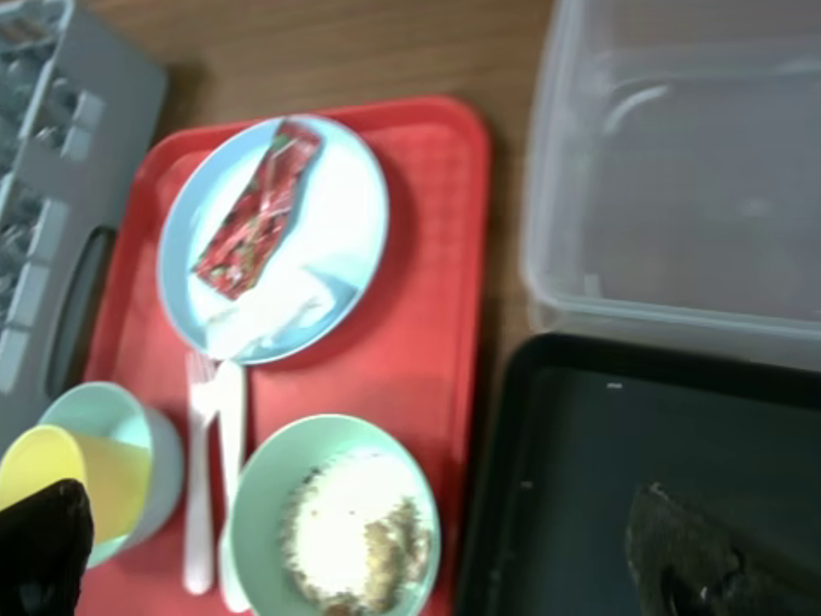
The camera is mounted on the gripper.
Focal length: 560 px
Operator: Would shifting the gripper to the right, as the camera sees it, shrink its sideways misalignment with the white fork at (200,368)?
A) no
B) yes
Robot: A
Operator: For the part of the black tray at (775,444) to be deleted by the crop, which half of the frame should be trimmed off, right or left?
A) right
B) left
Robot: A
